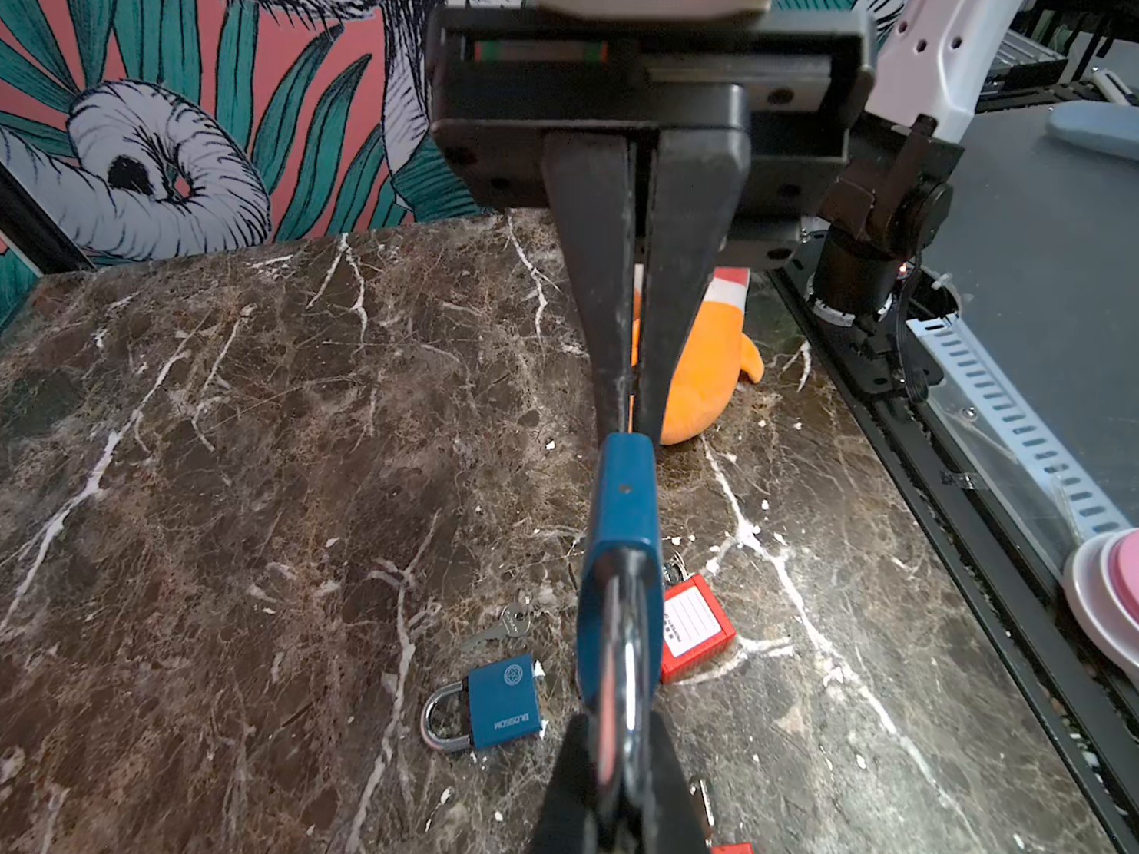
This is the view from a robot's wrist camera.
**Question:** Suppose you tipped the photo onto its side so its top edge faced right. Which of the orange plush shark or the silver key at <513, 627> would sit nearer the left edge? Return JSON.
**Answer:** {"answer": "the silver key"}

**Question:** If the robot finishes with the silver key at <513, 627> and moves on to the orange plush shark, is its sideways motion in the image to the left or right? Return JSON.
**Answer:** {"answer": "right"}

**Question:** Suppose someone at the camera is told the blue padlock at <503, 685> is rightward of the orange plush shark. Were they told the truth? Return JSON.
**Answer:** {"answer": "no"}

